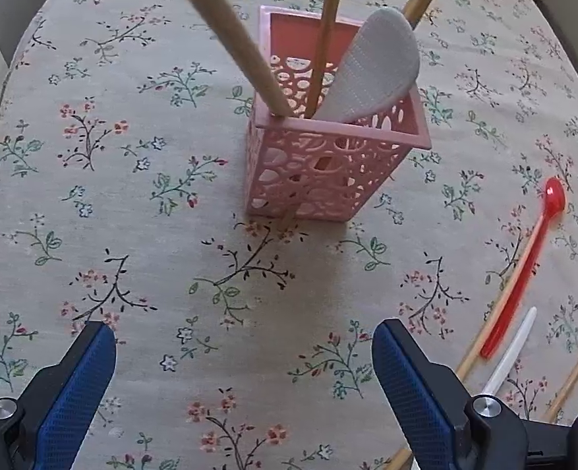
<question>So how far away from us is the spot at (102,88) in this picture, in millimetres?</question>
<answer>Estimated at 262 mm.</answer>
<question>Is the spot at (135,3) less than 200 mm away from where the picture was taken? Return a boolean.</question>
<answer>false</answer>
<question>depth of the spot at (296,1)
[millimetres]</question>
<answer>About 345 mm.</answer>
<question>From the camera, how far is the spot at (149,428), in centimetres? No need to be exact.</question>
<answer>I'd estimate 19 cm.</answer>
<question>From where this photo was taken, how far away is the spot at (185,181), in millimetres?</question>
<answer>Looks like 250 mm.</answer>
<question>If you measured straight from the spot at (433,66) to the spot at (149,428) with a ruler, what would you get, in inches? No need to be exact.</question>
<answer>My estimate is 15 in.</answer>
